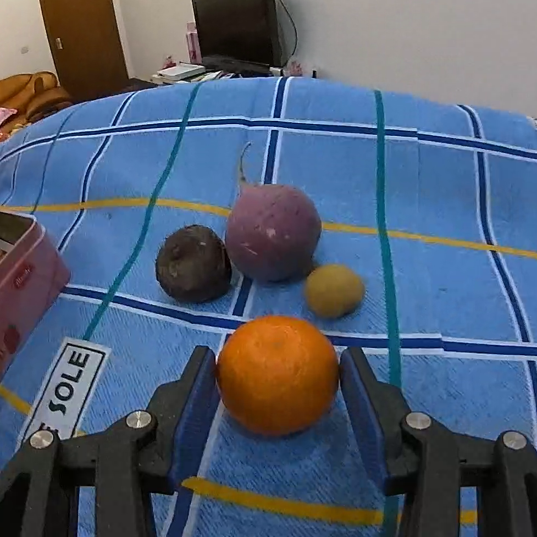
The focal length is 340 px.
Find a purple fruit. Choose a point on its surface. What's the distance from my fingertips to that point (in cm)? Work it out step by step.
Where the fingertips would meet: at (279, 361), depth ≈ 12.9 cm
Purple fruit: at (272, 228), depth ≈ 15.3 cm
Ahead = object depth - fingertip depth = 15.3 - 12.9 = 2.4 cm
Right of the fingertips ≈ -0.3 cm
Down from the fingertips ≈ -5.5 cm
Straight-line distance = √(ahead² + right² + down²) = √(2.4² + (-0.3)² + (-5.5)²) = 6.0 cm
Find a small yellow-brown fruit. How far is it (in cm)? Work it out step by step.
Position in the image: (333, 289)
Edges: (306, 300), (360, 280)
Span in the image = √((360 - 306)² + (300 - 280)²) = 58 px
Real span ≈ 2.7 cm
Distance from the camera = focal length · real span / span in the image = 340 · 2.7 / 58 = 15.8 cm
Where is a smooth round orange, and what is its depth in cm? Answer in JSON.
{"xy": [276, 366], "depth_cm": 10.7}
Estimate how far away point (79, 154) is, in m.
0.259
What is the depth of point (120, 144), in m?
0.256
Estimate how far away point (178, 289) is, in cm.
16.7
